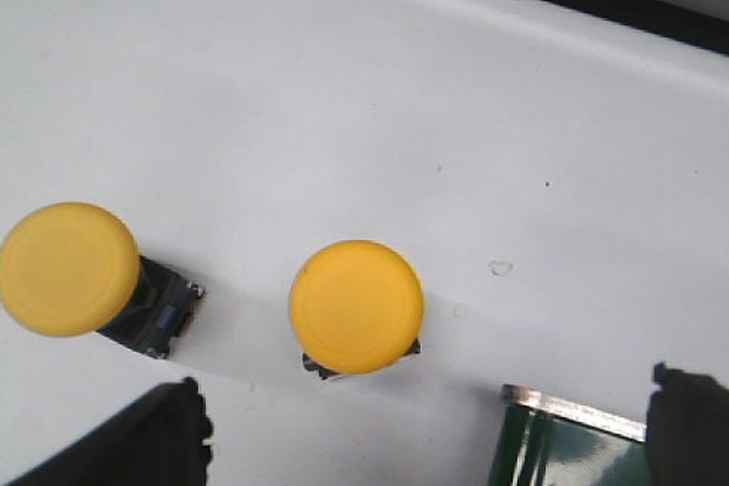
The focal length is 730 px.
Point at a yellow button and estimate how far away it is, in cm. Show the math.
Pixel: (357, 301)
Edge pixels: (289, 307), (422, 307)
Span in pixels = 422 - 289 = 133 px
True span ~ 3.7 cm
Depth = focal length * true span / span in pixels = 730 * 3.7 / 133 = 20.3 cm
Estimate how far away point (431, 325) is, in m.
0.28
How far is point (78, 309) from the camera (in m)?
0.20
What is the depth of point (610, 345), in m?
0.28
